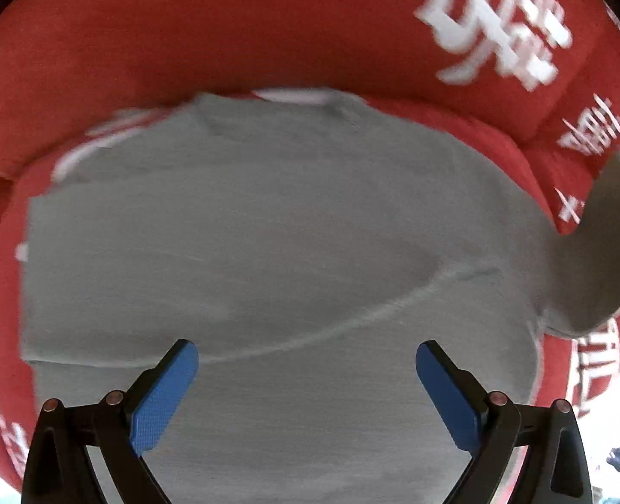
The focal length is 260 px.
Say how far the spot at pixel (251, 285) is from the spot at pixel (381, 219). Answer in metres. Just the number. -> 0.102
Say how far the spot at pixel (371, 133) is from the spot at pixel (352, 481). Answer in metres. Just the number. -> 0.268
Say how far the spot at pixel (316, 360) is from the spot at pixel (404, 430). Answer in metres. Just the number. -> 0.082
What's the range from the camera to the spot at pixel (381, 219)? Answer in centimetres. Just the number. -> 18.7
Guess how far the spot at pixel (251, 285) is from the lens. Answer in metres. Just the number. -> 0.160
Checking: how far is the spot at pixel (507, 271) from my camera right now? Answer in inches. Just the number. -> 7.6
